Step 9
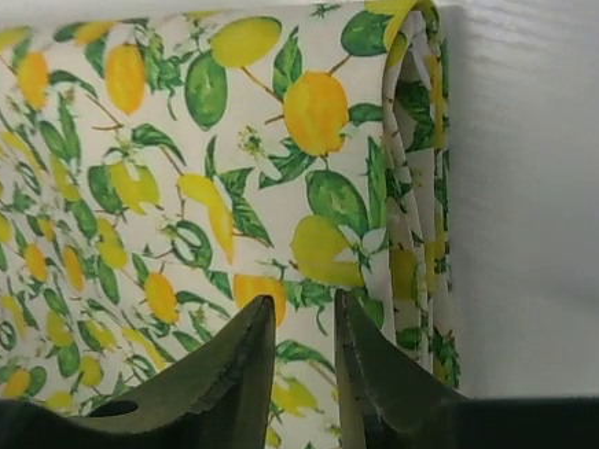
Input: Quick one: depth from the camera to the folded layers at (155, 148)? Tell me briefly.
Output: The folded layers at (155, 148) sit 7.8 inches from the camera.
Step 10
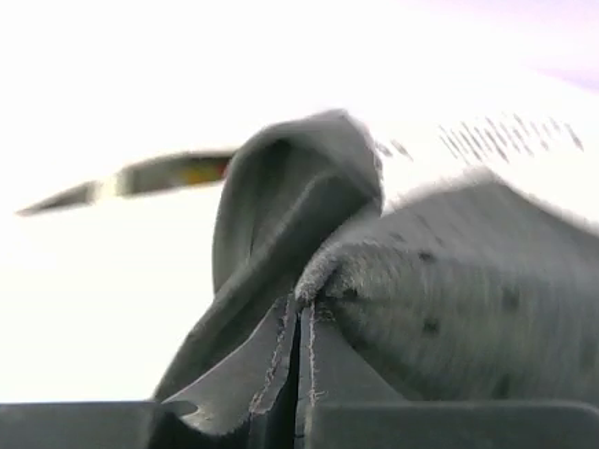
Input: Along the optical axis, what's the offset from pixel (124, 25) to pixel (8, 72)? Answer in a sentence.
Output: Along the viewing axis, pixel (8, 72) lies beyond pixel (124, 25) by 2.7 inches.
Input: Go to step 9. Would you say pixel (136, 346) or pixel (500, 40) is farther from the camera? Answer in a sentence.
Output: Seen from the camera, of pixel (136, 346) and pixel (500, 40) the further one is pixel (136, 346).
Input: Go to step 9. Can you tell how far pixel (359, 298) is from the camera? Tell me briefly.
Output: Pixel (359, 298) has a depth from the camera of 6.5 inches.
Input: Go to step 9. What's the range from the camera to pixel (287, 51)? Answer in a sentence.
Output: Seen from the camera, pixel (287, 51) lies at a depth of 6.2 inches.
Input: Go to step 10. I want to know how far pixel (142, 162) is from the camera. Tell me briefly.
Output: Looking through the camera, pixel (142, 162) is about 25.1 inches away.
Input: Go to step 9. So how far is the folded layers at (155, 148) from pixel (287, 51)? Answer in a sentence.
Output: Measured point to point, the folded layers at (155, 148) and pixel (287, 51) are 2.6 inches apart.
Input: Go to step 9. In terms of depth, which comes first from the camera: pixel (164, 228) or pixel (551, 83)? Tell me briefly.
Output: Depth-wise, of pixel (164, 228) and pixel (551, 83), the nearer is pixel (551, 83).
